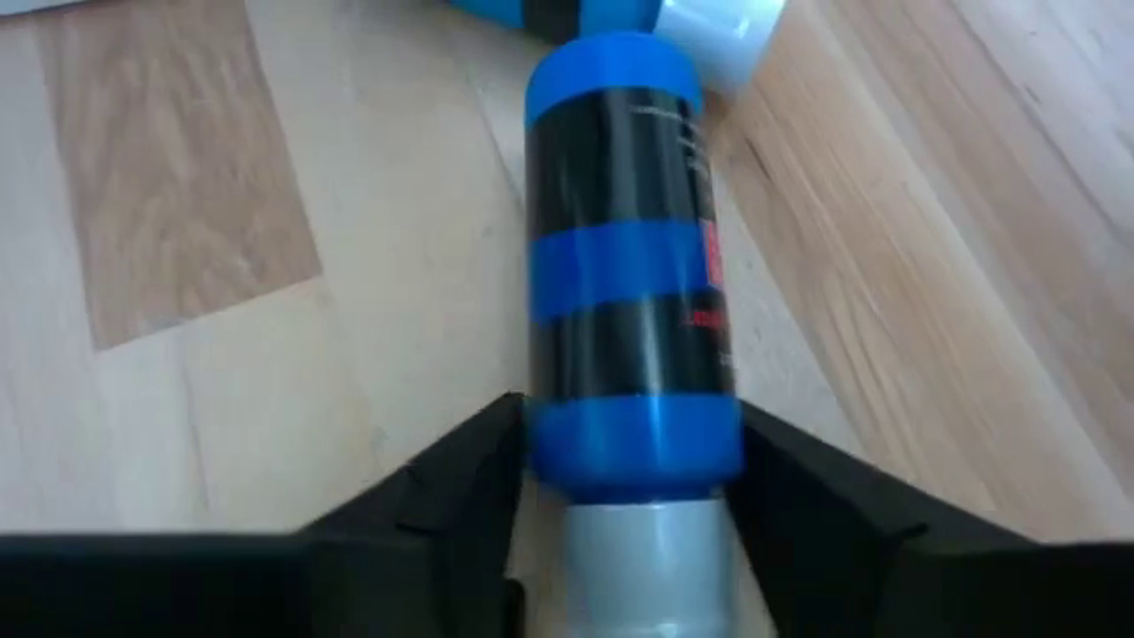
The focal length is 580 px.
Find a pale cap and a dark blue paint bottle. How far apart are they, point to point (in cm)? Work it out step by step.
Pale cap: at (640, 559), depth ≈ 7.3 cm
Dark blue paint bottle: at (631, 291), depth ≈ 8.0 cm
Gap in the image plane ≈ 3.4 cm
Depth gap = 8.0 - 7.3 = 0.7 cm
Total distance = sqrt(gap in the image plane^2 + depth gap^2) = sqrt(3.4^2 + 0.7^2) = 3.5 cm
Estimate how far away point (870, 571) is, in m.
0.061
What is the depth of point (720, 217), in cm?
11.5
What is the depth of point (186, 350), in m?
0.104
